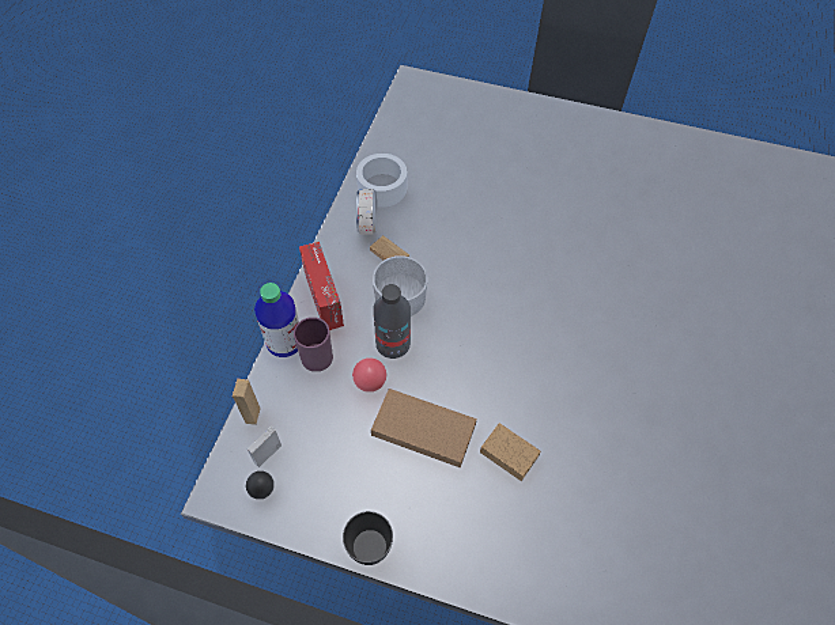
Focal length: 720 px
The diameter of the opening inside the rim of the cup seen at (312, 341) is 53 mm.
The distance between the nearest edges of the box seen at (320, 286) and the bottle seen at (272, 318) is 38 mm.
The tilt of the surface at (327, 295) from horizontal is 0 deg.
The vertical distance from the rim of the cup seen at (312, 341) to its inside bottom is 83 mm.
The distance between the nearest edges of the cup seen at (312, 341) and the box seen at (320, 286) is 22 mm.
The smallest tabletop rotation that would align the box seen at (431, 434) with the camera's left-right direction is 20 deg.
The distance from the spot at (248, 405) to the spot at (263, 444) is 66 mm.
